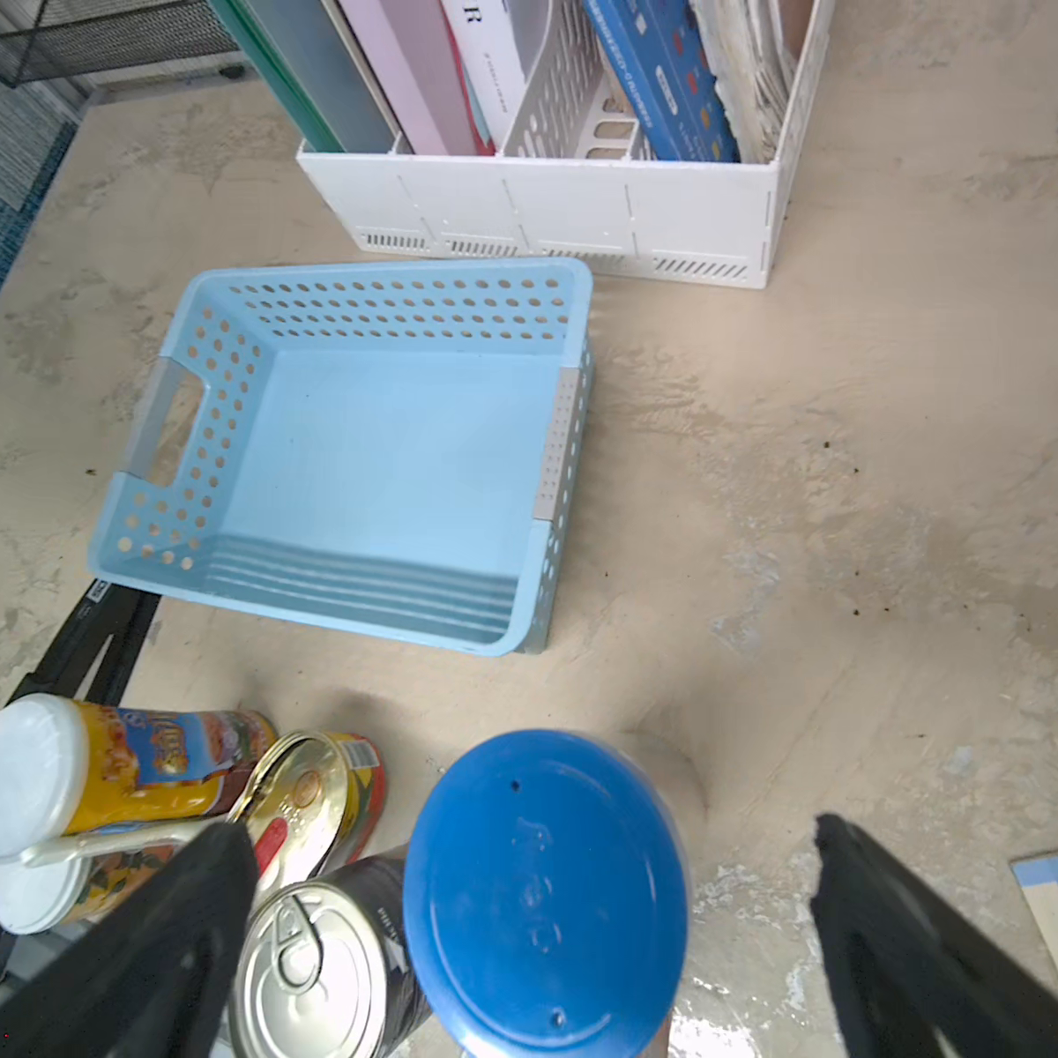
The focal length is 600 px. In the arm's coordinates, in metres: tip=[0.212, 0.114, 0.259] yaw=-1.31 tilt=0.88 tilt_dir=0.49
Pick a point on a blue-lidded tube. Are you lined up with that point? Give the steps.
Blue-lidded tube: pixel (545, 889)
Where the gripper would land if lowered straight down: (586, 838)
Gap right in the picture ≈ -0.010 m
Gap up in the picture ≈ -0.010 m
Picture right, in the arm's axes = (cos(yaw), sin(yaw)) = (cos(-1.31), sin(-1.31)) = (0.258, -0.966)
Picture up, in the arm's axes = (-sin(yaw), cos(yaw)) = (0.966, 0.258)
Move = gap right × picture right + gap up × picture up = -0.010 × (0.258, -0.966) + (-0.010) × (0.966, 0.258) = (-0.012, 0.007) m
Goal = tip + move = (0.212, 0.114) + (-0.012, 0.007) = (0.200, 0.121) m
Distance to move = √((-0.012)² + 0.007²) = 0.014 m
Lined up (within 0.02 m)? 0.014 < 0.02, so yes
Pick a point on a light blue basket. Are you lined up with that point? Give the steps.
Light blue basket: pixel (391, 459)
Where the gripper would land if lowered straight down: (586, 838)
Gap right in the picture ≈ -0.173 m
Gap up in the picture ≈ 0.215 m
Picture right, in the arm's axes = (cos(yaw), sin(yaw)) = (cos(-1.31), sin(-1.31)) = (0.258, -0.966)
Picture up, in the arm's axes = (-sin(yaw), cos(yaw)) = (0.966, 0.258)
Move = gap right × picture right + gap up × picture up = -0.173 × (0.258, -0.966) + 0.215 × (0.966, 0.258) = (0.163, 0.223) m
Goal = tip + move = (0.212, 0.114) + (0.163, 0.223) = (0.375, 0.337) m
Distance to move = √(0.163² + 0.223²) = 0.276 m
Lined up (within 0.02 m)? 0.276 ≥ 0.02, so no
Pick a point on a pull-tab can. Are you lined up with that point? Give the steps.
Pull-tab can: pixel (316, 971)
Where the gripper would land if lowered straight down: (586, 838)
Gap right in the picture ≈ -0.129 m
Gap up in the picture ≈ -0.054 m
Picture right, in the arm's axes = (cos(yaw), sin(yaw)) = (cos(-1.31), sin(-1.31)) = (0.258, -0.966)
Picture up, in the arm's axes = (-sin(yaw), cos(yaw)) = (0.966, 0.258)
Move = gap right × picture right + gap up × picture up = -0.129 × (0.258, -0.966) + (-0.054) × (0.966, 0.258) = (-0.085, 0.111) m
Goal = tip + move = (0.212, 0.114) + (-0.085, 0.111) = (0.127, 0.225) m
Distance to move = √((-0.085)² + 0.111²) = 0.140 m
Lined up (within 0.02 m)? 0.140 ≥ 0.02, so no
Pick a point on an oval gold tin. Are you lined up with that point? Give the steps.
Oval gold tin: pixel (307, 787)
Where the gripper would land if lowered straight down: (586, 838)
Gap right in the picture ≈ -0.189 m
Gap up in the picture ≈ 0.008 m
Picture right, in the arm's axes = (cos(yaw), sin(yaw)) = (cos(-1.31), sin(-1.31)) = (0.258, -0.966)
Picture up, in the arm's axes = (-sin(yaw), cos(yaw)) = (0.966, 0.258)
Move = gap right × picture right + gap up × picture up = -0.189 × (0.258, -0.966) + 0.008 × (0.966, 0.258) = (-0.041, 0.185) m
Goal = tip + move = (0.212, 0.114) + (-0.041, 0.185) = (0.171, 0.299) m
Distance to move = √((-0.041)² + 0.185²) = 0.189 m
Lined up (within 0.02 m)? 0.189 ≥ 0.02, so no
